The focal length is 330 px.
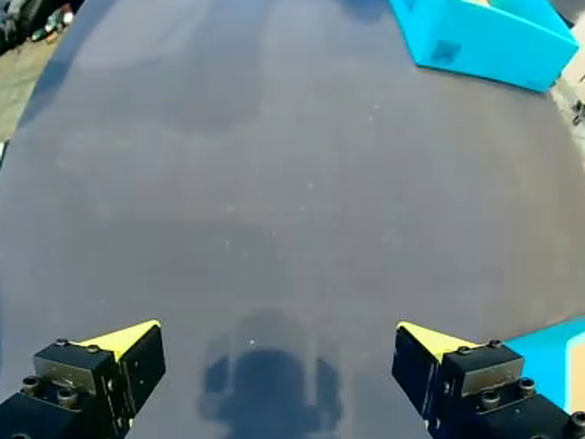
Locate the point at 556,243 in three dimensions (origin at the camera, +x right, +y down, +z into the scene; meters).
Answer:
(0.381, 0.037, 0.354)

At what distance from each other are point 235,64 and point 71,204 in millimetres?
291

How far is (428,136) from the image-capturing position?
15.50 inches

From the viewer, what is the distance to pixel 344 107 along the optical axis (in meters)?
0.40

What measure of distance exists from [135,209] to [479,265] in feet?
1.32

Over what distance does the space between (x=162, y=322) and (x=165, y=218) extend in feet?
0.37

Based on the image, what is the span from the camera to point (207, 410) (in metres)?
0.27

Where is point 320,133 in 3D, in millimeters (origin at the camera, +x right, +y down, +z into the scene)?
(34, -103, 383)

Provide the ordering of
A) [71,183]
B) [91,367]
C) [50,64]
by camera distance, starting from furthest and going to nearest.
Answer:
[50,64] > [71,183] > [91,367]

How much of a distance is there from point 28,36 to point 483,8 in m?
2.72

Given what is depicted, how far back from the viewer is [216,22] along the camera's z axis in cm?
45.2

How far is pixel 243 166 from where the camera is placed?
36.3 cm

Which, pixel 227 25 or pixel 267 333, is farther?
pixel 227 25

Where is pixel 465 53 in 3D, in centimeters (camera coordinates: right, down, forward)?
(26.9, -25.2, 40.3)

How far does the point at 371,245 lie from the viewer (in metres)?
0.34

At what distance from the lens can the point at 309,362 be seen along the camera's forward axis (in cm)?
29.5

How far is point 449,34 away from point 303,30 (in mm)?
227

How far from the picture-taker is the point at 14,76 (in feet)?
4.50

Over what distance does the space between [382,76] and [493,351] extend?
1.411 ft

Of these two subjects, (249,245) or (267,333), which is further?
(249,245)

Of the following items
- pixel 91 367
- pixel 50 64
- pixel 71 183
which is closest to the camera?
pixel 91 367

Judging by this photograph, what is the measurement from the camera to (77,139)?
365 mm

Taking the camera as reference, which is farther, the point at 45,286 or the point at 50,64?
the point at 50,64
